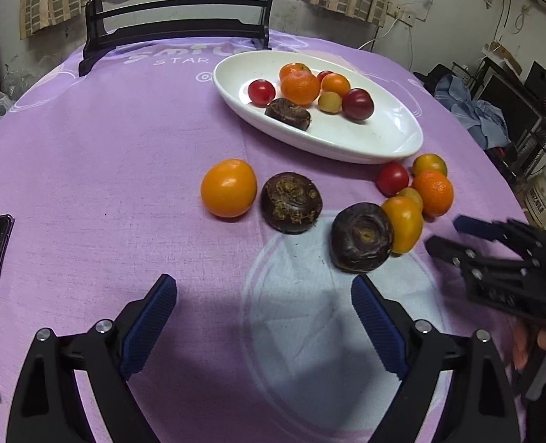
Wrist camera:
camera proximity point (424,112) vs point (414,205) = point (414,205)
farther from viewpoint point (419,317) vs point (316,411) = point (419,317)
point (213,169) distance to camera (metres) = 0.143
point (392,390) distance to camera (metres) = 0.107
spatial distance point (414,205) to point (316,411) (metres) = 0.149
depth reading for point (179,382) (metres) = 0.096
